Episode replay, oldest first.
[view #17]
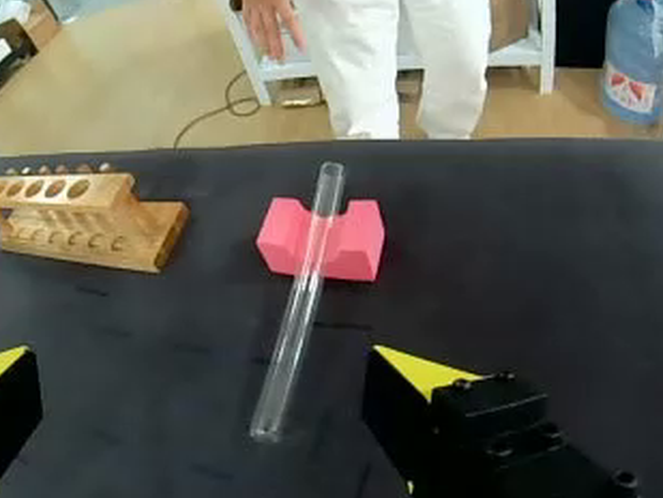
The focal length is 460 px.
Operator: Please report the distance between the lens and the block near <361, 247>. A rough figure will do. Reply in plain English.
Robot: Looks like 292mm.
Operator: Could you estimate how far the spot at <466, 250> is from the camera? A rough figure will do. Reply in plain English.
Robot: I'd say 320mm.
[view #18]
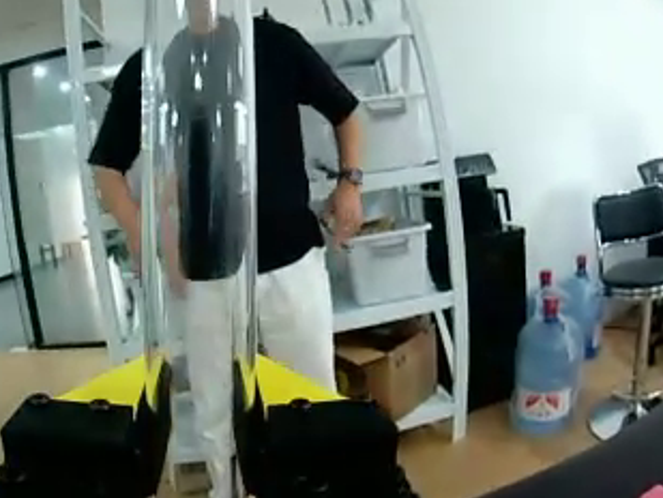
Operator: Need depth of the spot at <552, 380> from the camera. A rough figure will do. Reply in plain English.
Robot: Estimated at 1426mm.
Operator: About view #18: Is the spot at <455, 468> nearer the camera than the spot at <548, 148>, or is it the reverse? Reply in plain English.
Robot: The closer one is the spot at <455, 468>.
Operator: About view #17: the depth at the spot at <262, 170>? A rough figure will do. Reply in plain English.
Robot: The depth is 412mm.
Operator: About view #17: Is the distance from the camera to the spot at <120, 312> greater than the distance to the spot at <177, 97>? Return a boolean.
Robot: False
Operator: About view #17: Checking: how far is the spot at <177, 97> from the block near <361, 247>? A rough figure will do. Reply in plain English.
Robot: It's about 2012mm.
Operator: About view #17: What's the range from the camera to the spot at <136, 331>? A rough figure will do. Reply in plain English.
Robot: About 327mm.
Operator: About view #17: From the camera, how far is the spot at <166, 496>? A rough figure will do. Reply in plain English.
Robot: Its depth is about 246mm.
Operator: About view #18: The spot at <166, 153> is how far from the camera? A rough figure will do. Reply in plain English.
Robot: About 89mm from the camera.
